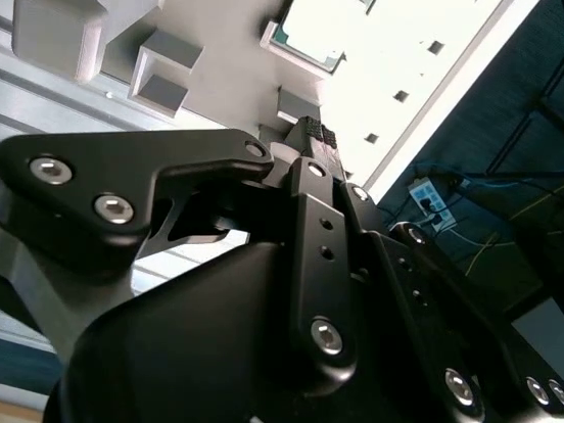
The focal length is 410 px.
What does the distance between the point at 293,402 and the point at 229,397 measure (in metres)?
0.011

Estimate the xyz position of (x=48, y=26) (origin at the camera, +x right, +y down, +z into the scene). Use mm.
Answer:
(-83, -66, 143)

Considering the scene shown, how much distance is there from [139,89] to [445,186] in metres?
1.238

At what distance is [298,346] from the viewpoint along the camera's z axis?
2.58 inches

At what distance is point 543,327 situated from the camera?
1560 mm

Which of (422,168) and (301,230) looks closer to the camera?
(301,230)

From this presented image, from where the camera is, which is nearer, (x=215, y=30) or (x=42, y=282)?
(x=42, y=282)

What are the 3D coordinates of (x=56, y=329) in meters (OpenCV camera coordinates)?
(-0.040, 0.021, 0.071)

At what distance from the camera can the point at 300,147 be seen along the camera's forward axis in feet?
0.510

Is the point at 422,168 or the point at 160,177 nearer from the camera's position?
the point at 160,177

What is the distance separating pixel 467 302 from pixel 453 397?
0.044 meters

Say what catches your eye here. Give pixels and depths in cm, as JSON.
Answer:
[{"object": "cpu", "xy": [313, 21], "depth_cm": 25.7}, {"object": "plate", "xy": [212, 28], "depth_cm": 27.4}]

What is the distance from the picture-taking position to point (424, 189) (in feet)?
4.400

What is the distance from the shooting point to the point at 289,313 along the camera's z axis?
0.072 metres

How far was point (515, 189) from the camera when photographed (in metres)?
1.307

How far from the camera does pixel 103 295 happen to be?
7.3 centimetres

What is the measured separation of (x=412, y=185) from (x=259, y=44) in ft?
3.760

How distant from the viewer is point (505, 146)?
1.243 meters
